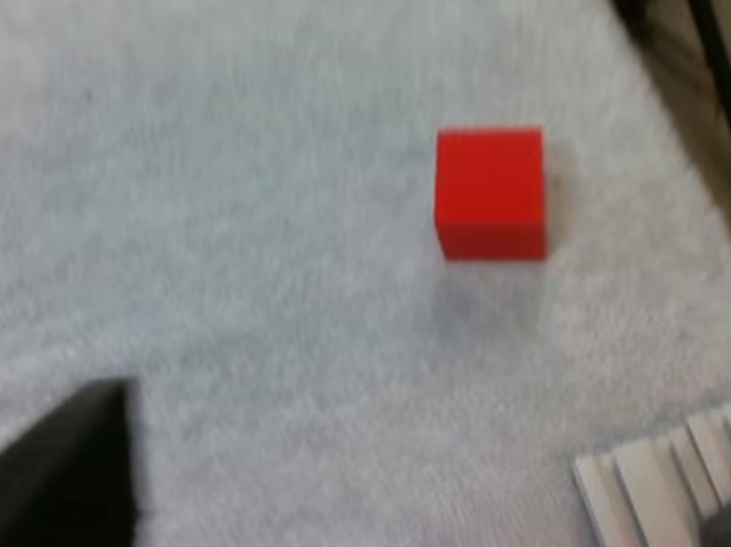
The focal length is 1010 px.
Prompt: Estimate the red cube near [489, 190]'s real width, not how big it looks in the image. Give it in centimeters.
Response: I'd estimate 3.2 cm.

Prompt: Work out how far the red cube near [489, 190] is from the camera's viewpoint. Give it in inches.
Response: The depth is 11.9 in.

